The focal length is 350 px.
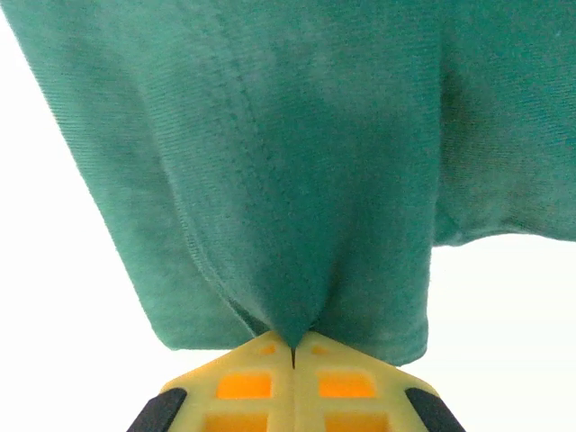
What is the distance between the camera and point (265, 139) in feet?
0.214

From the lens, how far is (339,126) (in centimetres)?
6.7

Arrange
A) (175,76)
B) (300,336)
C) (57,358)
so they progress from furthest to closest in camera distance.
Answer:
(57,358) → (300,336) → (175,76)

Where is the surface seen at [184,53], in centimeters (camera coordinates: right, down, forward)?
(-1.8, -2.9, 6.1)

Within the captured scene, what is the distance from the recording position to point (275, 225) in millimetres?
72

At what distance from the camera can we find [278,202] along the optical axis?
71mm

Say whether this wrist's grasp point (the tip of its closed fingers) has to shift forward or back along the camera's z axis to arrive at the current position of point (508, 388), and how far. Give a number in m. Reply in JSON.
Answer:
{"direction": "forward", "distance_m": 0.024}

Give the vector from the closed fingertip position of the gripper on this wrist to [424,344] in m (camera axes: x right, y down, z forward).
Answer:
(0.035, -0.001, 0.002)

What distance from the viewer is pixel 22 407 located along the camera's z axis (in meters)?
0.118

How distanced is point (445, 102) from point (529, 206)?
1.23 inches

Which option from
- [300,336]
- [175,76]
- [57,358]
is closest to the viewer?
[175,76]

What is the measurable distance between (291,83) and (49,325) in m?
0.102

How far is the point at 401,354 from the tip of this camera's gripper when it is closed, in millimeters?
29

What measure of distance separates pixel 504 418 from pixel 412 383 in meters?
0.087

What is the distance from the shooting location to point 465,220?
0.089 m

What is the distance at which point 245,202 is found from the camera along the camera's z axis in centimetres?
7.1

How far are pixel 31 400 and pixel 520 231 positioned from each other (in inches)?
6.17

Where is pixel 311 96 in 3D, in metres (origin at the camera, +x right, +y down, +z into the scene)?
(0.004, -0.022, 0.064)

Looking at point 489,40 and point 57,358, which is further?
point 57,358

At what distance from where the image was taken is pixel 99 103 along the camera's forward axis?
0.232ft

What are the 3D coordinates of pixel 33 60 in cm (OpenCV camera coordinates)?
(-5.0, -3.1, 6.8)

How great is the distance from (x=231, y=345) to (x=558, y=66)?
98 mm

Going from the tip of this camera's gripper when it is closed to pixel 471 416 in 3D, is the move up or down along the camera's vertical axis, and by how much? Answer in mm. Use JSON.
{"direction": "down", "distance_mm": 34}

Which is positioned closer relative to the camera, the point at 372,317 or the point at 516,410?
the point at 372,317

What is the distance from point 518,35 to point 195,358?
0.381ft

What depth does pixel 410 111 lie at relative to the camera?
67mm

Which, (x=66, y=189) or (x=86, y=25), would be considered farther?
(x=66, y=189)
